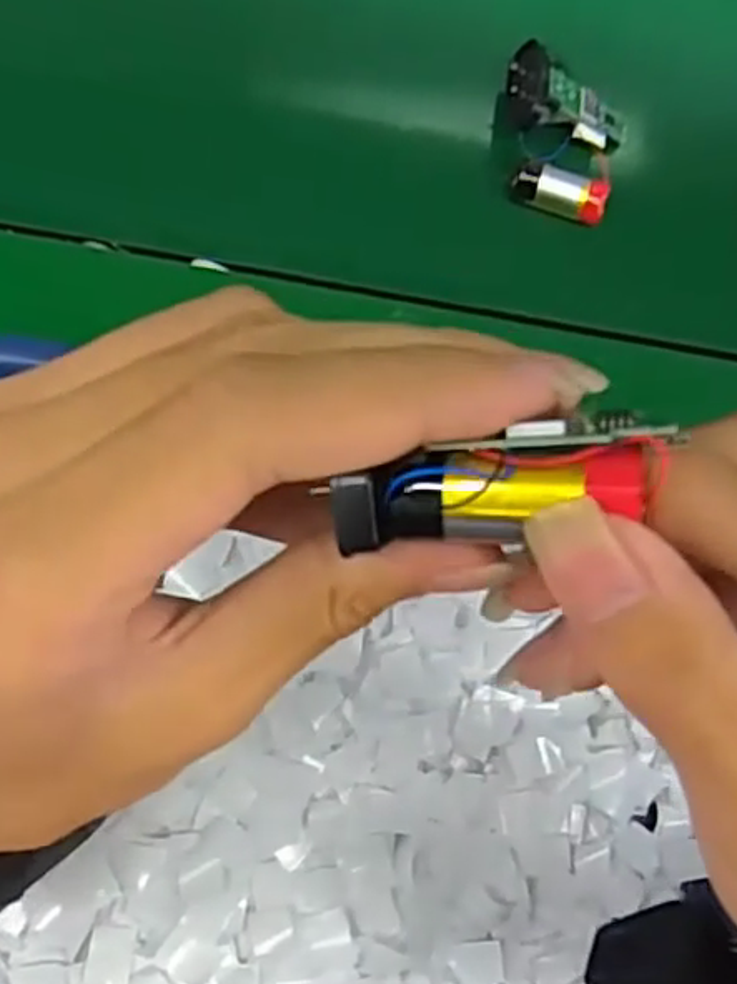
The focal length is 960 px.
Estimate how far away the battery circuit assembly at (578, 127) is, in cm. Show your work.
Opposite edges: (540, 42), (540, 211)
Physical size ≈ 6.6 cm
Size in pixels = 211 - 42 = 169 px
Distance = focal length · physical size / size in pixels = 960 · 6.6 / 169 = 37.5 cm
